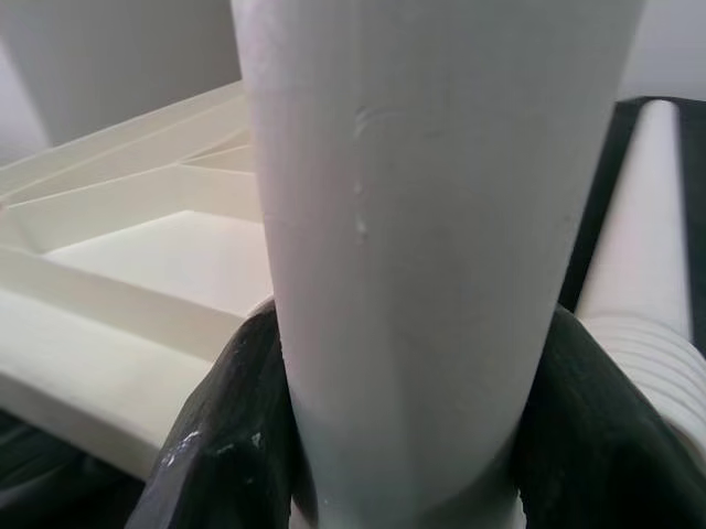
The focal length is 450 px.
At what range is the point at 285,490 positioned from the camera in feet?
0.21

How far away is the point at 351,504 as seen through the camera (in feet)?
0.21

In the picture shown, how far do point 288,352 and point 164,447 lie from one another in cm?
2.2

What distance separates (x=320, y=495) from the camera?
0.221ft

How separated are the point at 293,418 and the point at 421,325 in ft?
0.09

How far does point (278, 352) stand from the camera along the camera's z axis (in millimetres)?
66

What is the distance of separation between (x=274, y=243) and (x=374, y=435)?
0.03 metres

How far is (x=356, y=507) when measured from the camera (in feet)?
0.21

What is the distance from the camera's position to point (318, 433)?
62mm

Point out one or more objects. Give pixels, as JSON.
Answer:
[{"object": "leg", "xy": [431, 219]}]

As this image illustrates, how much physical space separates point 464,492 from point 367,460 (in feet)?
0.05

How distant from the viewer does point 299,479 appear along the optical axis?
7.0 cm

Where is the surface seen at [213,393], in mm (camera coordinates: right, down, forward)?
(-19, 19, 61)

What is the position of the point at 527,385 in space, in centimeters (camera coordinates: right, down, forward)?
(2.4, 1.8, 6.2)

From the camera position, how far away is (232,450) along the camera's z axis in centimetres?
5.5
